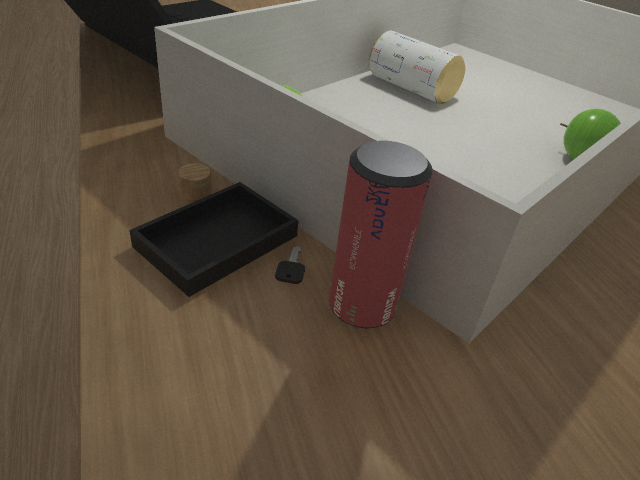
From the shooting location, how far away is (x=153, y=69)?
2.434 feet

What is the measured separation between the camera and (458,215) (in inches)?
14.11

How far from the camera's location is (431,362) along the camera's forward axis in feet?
1.25

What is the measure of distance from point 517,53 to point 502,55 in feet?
0.09

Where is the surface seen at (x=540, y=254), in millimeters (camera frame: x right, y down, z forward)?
(178, 12, 431)

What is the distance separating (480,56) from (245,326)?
71.6 centimetres

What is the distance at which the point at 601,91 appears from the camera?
81.4 centimetres

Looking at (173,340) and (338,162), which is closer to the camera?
(173,340)

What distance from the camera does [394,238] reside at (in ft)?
1.13

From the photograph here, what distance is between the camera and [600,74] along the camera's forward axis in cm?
80.6

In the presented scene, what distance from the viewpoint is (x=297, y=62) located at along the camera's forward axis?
684 mm

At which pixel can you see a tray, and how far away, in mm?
(213,237), 464 mm

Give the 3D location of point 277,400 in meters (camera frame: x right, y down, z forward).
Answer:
(-0.028, 0.104, 0.346)

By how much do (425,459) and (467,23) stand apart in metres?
0.81

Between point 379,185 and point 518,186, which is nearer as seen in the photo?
point 379,185

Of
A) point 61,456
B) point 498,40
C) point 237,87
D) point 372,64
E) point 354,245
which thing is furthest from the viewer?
point 61,456

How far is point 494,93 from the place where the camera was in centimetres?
78.2

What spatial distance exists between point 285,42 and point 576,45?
0.47 m
